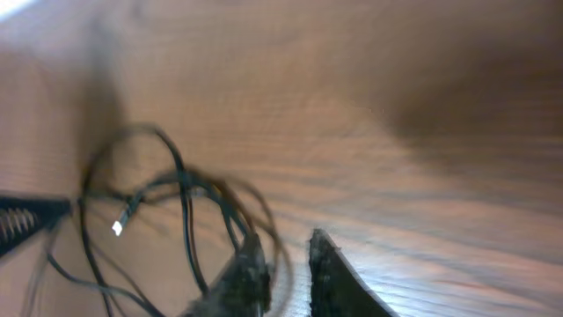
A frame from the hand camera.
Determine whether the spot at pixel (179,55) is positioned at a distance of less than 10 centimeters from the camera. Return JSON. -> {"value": false}
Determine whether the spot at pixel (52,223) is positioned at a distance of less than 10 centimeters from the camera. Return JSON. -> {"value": false}
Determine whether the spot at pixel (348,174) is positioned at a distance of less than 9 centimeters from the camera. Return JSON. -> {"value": false}
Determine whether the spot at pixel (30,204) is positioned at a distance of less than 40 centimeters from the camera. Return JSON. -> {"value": true}
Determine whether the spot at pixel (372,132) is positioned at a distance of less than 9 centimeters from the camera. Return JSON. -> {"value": false}
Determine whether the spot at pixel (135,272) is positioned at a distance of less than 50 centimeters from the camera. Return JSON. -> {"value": true}
